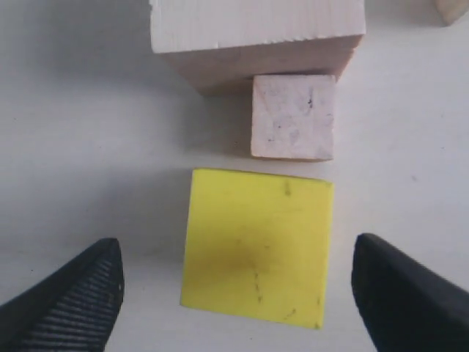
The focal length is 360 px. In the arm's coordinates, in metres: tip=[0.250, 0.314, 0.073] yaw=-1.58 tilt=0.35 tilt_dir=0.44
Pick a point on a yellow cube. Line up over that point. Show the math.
Yellow cube: at (259, 226)
Where the gripper would land: (247, 238)
Offset right in the image ≈ 0.005 m
Offset up in the image ≈ 0.005 m
Image right, in the arm's axes = (cos(yaw), sin(yaw)) = (cos(-1.58), sin(-1.58)) = (-0.009, -1.000)
Image up, in the arm's axes = (-sin(yaw), cos(yaw)) = (1.000, -0.009)
Move = offset right × image right + offset up × image up = 0.005 × (-0.009, -1.000) + 0.005 × (1.000, -0.009) = (0.005, -0.005) m
Goal = tip + move = (0.250, 0.314) + (0.005, -0.005) = (0.255, 0.309) m
Length of the move = √(0.005² + (-0.005)²) = 0.007 m
Already lined up (within 0.02 m)? 0.007 < 0.02, so yes
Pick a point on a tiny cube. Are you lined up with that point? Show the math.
Tiny cube: at (292, 105)
Where the gripper would land: (247, 238)
Offset right in the image ≈ 0.018 m
Offset up in the image ≈ 0.058 m
Image right, in the arm's axes = (cos(yaw), sin(yaw)) = (cos(-1.58), sin(-1.58)) = (-0.009, -1.000)
Image up, in the arm's axes = (-sin(yaw), cos(yaw)) = (1.000, -0.009)
Move = offset right × image right + offset up × image up = 0.018 × (-0.009, -1.000) + 0.058 × (1.000, -0.009) = (0.058, -0.019) m
Goal = tip + move = (0.250, 0.314) + (0.058, -0.019) = (0.308, 0.295) m
Length of the move = √(0.058² + (-0.019)²) = 0.061 m
Lined up (within 0.02 m)? 0.061 ≥ 0.02, so no
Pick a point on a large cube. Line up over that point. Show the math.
Large cube: at (220, 43)
Where the gripper would land: (247, 238)
Offset right in the image ≈ -0.010 m
Offset up in the image ≈ 0.077 m
Image right, in the arm's axes = (cos(yaw), sin(yaw)) = (cos(-1.58), sin(-1.58)) = (-0.009, -1.000)
Image up, in the arm's axes = (-sin(yaw), cos(yaw)) = (1.000, -0.009)
Move = offset right × image right + offset up × image up = -0.010 × (-0.009, -1.000) + 0.077 × (1.000, -0.009) = (0.077, 0.009) m
Goal = tip + move = (0.250, 0.314) + (0.077, 0.009) = (0.327, 0.323) m
Length of the move = √(0.077² + 0.009²) = 0.078 m
Already lined up (within 0.02 m)? 0.078 ≥ 0.02, so no
